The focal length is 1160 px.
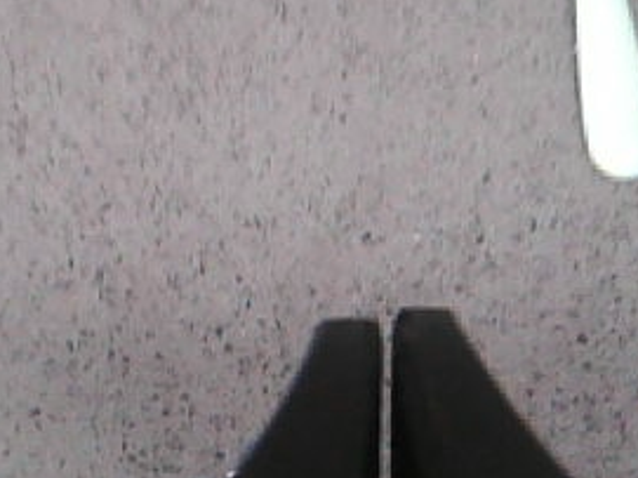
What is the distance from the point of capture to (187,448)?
328 mm

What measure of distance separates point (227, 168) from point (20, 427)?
91mm

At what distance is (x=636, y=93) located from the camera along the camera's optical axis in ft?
1.145

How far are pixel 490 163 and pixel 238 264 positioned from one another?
0.081m

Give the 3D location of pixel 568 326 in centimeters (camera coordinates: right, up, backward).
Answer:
(7.1, -2.5, -33.6)

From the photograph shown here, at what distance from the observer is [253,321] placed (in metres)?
0.338

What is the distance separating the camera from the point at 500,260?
0.342 meters

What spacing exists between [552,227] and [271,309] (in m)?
0.086

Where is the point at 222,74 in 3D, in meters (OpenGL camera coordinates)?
(-0.030, 0.051, -0.361)

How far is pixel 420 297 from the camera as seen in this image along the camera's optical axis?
1.112 feet

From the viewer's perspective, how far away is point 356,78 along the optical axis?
0.360 m

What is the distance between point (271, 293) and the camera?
34.0 centimetres

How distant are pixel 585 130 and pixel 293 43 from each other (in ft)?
0.310

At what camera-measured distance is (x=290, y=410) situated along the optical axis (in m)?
0.097

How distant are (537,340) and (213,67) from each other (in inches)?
5.06

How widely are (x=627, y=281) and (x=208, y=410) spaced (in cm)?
12.5

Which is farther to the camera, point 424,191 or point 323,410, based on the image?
point 424,191

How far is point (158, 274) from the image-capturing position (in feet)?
1.124

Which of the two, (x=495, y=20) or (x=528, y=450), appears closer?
(x=528, y=450)

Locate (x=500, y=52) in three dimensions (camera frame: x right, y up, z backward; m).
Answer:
(0.057, 0.058, -0.362)
